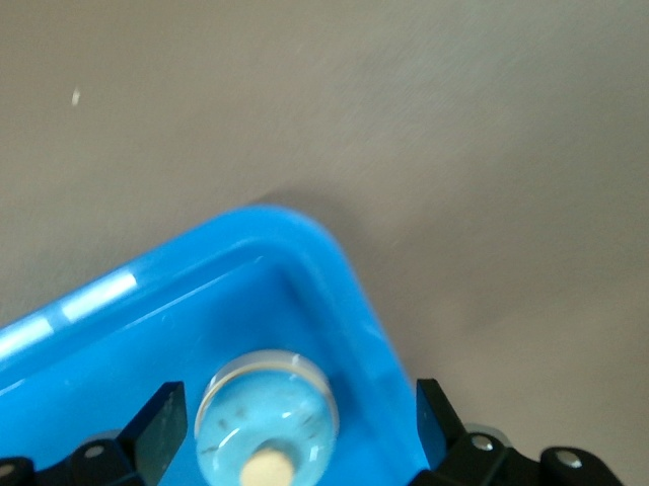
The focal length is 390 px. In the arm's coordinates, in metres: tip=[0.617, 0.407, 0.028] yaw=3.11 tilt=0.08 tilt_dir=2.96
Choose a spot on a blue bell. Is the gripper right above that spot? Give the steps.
Blue bell: at (266, 419)
Going straight down, the gripper lands at: (300, 385)
Offset right in the picture: about -0.015 m
Offset up in the picture: about -0.008 m
Picture right, in the arm's axes = (cos(yaw), sin(yaw)) = (cos(3.11), sin(3.11)) = (-1.000, 0.032)
Picture up, in the arm's axes = (-sin(yaw), cos(yaw)) = (-0.032, -1.000)
Move = offset right * picture right + offset up * picture up = -0.015 * (-1.000, 0.032) + (-0.008) * (-0.032, -1.000) = (0.015, 0.008) m
Target = tip + move = (0.617, 0.407) + (0.015, 0.008) = (0.632, 0.415) m
Distance to move = sqrt(0.015^2 + 0.008^2) = 0.017 m
Lined up (within 0.02 m)? 0.017 < 0.02, so yes
